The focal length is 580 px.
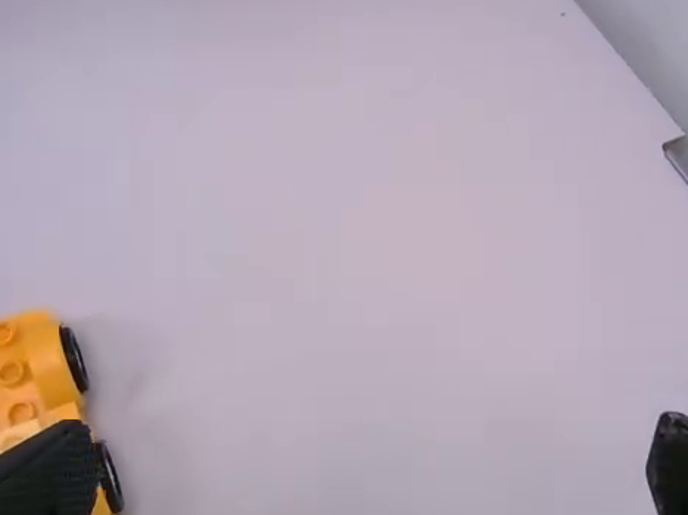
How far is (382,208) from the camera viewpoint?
0.310 metres

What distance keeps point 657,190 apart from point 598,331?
0.389ft

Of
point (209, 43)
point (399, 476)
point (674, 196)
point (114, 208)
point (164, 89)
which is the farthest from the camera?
point (674, 196)

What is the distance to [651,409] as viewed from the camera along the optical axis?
0.946 ft

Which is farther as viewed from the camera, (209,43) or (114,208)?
(209,43)

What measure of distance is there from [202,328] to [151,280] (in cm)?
3.3

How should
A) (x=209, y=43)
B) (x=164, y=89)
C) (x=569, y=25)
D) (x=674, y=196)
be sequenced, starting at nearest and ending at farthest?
(x=164, y=89)
(x=209, y=43)
(x=674, y=196)
(x=569, y=25)

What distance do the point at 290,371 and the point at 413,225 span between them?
4.03 inches

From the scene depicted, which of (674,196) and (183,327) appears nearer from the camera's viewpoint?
(183,327)

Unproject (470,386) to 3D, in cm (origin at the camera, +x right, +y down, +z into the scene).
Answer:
(6.0, 6.1, 27.5)

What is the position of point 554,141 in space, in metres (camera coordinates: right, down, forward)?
(0.133, -0.073, 0.358)

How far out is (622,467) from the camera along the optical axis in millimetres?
272

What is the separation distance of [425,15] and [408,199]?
0.498 ft

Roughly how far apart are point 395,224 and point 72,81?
18.7 cm

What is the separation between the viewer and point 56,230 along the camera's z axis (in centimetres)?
27.0

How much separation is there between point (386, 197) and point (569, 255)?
10.9cm

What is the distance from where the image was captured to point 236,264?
280mm

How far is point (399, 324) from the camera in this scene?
0.927 feet

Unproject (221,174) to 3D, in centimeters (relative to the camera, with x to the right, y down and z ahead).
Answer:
(-6.3, -4.3, 30.0)

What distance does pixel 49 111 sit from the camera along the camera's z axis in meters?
0.297

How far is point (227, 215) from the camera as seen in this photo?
29.0cm

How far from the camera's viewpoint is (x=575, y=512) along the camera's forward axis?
0.848ft

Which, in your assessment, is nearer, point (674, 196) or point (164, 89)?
point (164, 89)
